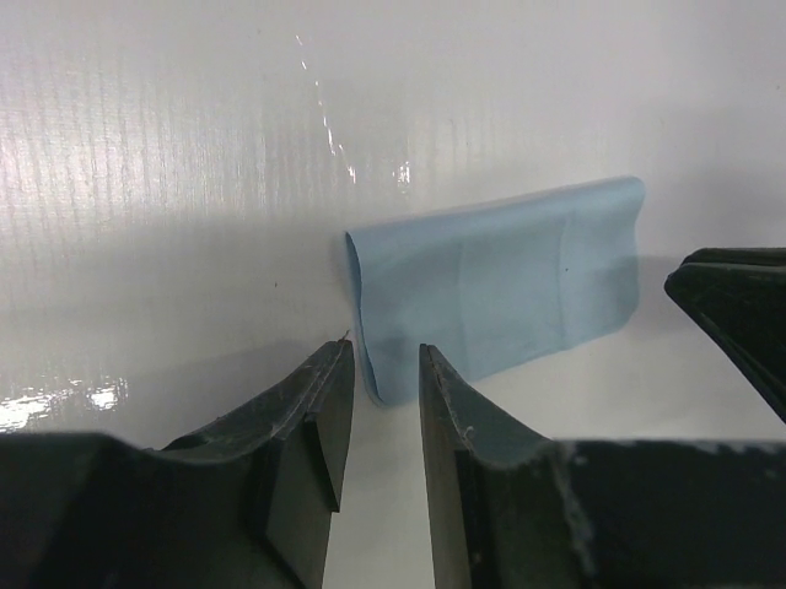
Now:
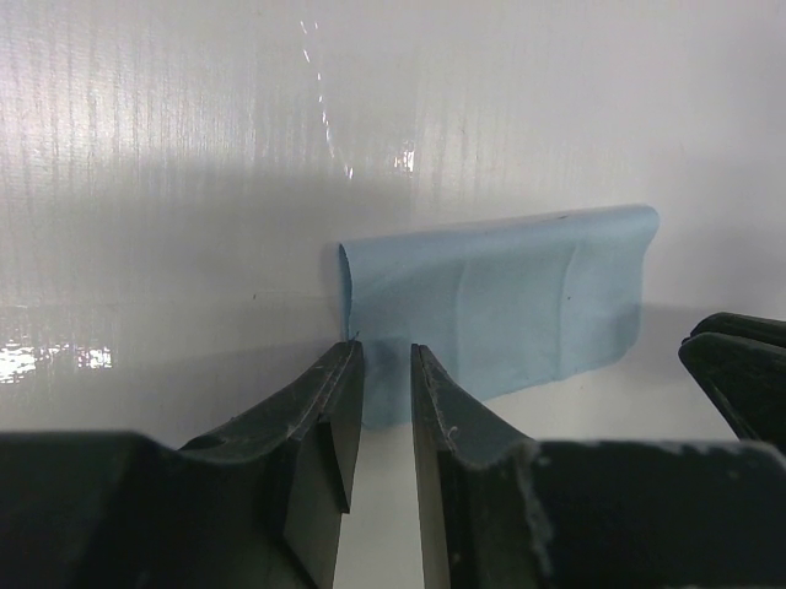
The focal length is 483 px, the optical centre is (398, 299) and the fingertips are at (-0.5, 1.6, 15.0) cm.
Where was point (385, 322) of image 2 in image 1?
[393, 302]
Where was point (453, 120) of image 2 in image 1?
[441, 112]
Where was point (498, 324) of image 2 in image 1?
[501, 299]
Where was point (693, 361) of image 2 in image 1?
[678, 292]
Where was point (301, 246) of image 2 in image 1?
[312, 237]
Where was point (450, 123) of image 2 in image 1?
[438, 114]
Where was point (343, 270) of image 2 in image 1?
[351, 256]
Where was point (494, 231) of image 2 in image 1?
[488, 210]
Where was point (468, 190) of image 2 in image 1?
[461, 175]
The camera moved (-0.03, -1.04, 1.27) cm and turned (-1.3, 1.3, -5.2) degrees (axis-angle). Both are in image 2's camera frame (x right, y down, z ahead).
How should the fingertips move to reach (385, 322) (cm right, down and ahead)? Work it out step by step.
Same point in image 1: (393, 302)
Lens distortion: small
Corrected for the turn = (393, 302) rotated by (1.3, -1.3, 5.2) degrees = (382, 290)
Disparity in y = 290 − 322 = -32 px
Pixels from centre = 290 − 299 = -9 px
Depth = (focal length × move down − pixels from centre × move ahead) ÷ disparity = (483 × (-1.04) − (-9) × 1.27) ÷ (-32) = (-502.32 − (-11.43)) ÷ (-32) = -490.89 ÷ (-32) = 15.3 cm
Right of the camera = (x − centre x) × depth ÷ focal length = (385 − 398) × 15.3 ÷ 483 = -0.4 cm
Down from the camera = (y − centre y) × depth ÷ focal length = (322 − 299) × 15.3 ÷ 483 = 0.7 cm
Offset = (right, down, depth) − fingertips = (-0.4, 0.7, 15.3) − (-0.5, 1.6, 15.0) = (0.1, -0.9, 0.3) cm
Would the fingertips close on that exact spot? maybe
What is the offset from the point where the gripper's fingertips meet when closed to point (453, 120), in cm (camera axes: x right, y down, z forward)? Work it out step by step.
Same point in image 1: (441, 112)
Lens distortion: small
Corrected for the turn = (441, 112) rotated by (1.3, -1.3, 5.2) degrees = (448, 104)
Disparity in y = 104 − 120 = -16 px
Pixels from centre = 104 − 299 = -195 px
Depth = (focal length × move down − pixels from centre × move ahead) ÷ disparity = (483 × (-1.04) − (-195) × 1.27) ÷ (-16) = (-502.32 − (-247.65)) ÷ (-16) = -254.67 ÷ (-16) = 15.9 cm
Right of the camera = (x − centre x) × depth ÷ focal length = (453 − 398) × 15.9 ÷ 483 = 1.8 cm
Down from the camera = (y − centre y) × depth ÷ focal length = (120 − 299) × 15.9 ÷ 483 = -5.9 cm
Offset = (right, down, depth) − fingertips = (1.8, -5.9, 15.9) − (-0.5, 1.6, 15.0) = (2.3, -7.5, 0.9) cm
Would the fingertips close on that exact spot? no
